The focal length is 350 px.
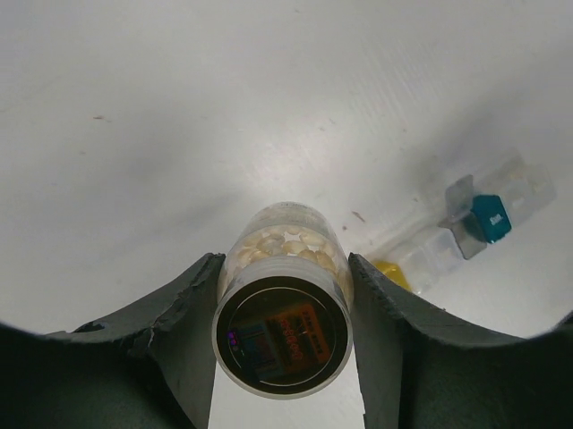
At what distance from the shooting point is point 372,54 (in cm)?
29.2

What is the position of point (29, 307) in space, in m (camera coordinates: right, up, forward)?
(-0.187, -0.065, 0.252)

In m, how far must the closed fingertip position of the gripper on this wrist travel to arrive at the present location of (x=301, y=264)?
0.042

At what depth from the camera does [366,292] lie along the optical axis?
0.353ft

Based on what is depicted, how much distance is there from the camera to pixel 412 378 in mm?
67

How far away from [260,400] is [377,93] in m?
0.283

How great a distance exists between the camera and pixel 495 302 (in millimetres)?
353

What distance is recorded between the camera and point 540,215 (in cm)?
35.3

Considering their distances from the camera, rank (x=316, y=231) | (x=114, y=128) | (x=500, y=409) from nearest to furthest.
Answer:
(x=500, y=409)
(x=316, y=231)
(x=114, y=128)

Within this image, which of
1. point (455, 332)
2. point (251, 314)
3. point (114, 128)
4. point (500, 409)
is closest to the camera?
point (500, 409)

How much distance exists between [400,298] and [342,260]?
4.1 cm

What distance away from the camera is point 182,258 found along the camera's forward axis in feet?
0.899

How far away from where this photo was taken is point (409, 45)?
0.299m

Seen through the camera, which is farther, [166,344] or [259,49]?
[259,49]

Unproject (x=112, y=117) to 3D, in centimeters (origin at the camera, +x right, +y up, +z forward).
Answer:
(-12.6, 7.3, 25.1)

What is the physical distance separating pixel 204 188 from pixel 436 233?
0.200m

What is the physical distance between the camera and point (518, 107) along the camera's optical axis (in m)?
0.332

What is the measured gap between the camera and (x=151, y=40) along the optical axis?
0.826 ft

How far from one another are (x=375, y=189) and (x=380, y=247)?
0.052 meters

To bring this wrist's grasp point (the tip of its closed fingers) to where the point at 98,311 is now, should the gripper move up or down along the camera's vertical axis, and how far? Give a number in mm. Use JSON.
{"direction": "down", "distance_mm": 53}

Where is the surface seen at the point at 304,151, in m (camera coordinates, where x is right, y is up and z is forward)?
(0.015, 0.054, 0.288)

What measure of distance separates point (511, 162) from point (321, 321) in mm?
325

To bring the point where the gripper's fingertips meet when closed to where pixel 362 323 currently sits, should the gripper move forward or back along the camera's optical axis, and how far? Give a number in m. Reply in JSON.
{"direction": "back", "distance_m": 0.033}

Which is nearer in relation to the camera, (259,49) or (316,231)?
(316,231)

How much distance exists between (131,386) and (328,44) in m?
0.285

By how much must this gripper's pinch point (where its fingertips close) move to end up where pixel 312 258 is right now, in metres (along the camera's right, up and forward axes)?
(0.008, 0.005, -0.033)
